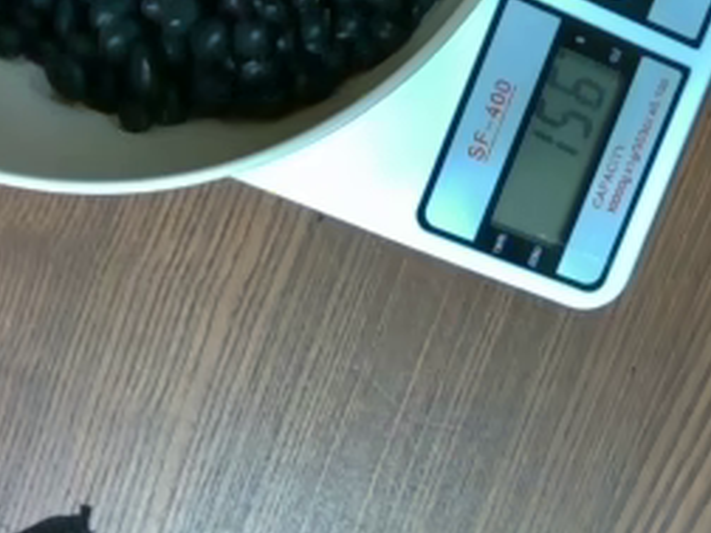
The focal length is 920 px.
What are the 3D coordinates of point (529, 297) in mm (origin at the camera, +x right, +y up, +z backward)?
(52, -9, -269)

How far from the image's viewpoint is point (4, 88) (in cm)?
22.0

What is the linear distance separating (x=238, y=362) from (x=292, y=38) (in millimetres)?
109

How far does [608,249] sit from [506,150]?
0.131 feet

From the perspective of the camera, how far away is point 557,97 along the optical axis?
243 mm

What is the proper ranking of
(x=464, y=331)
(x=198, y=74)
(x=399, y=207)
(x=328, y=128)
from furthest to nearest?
(x=464, y=331), (x=399, y=207), (x=198, y=74), (x=328, y=128)

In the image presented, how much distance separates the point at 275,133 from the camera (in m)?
0.201

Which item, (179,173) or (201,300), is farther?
(201,300)

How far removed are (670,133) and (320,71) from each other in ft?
0.325

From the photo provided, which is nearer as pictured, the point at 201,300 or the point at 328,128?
the point at 328,128

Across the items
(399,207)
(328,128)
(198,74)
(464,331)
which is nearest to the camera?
(328,128)

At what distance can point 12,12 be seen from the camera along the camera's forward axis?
0.757 ft

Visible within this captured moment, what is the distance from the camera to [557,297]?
0.833 ft

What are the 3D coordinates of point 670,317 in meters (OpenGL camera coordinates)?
(0.094, -0.015, -0.263)

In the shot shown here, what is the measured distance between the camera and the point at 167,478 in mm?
292

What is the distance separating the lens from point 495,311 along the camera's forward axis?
271mm

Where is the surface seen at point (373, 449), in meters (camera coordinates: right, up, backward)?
(0.007, -0.055, -0.282)

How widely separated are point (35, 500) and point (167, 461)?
0.041 meters

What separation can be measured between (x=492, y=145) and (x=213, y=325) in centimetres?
9.9

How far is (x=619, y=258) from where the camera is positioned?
24.9 centimetres

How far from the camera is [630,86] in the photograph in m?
0.242

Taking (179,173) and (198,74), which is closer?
(179,173)

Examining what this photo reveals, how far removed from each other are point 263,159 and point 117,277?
13.0cm
